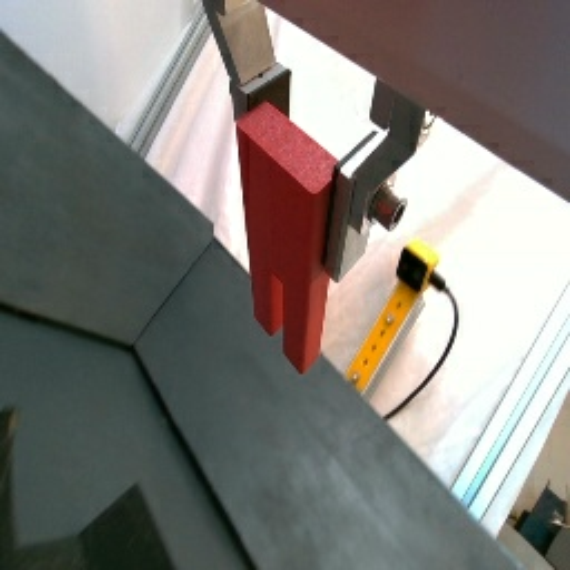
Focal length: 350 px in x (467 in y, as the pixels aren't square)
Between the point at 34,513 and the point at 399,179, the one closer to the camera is the point at 34,513.
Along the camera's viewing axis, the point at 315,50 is 79.9 cm out.
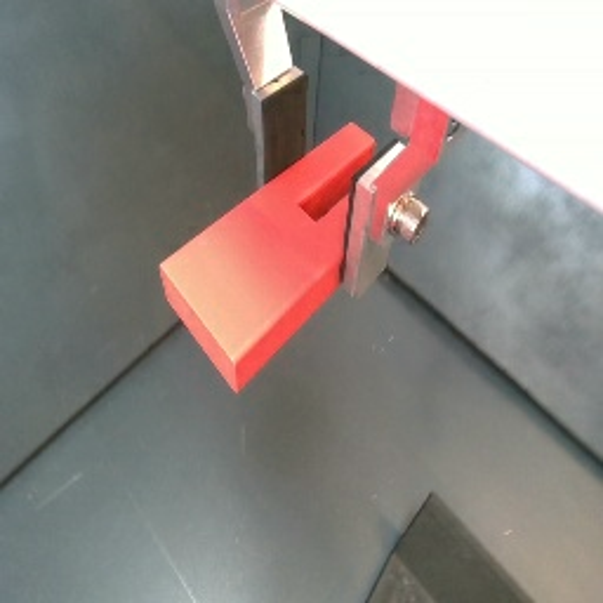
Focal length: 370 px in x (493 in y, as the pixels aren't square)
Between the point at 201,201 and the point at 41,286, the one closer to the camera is the point at 41,286.
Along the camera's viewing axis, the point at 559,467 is 27.9 cm out.
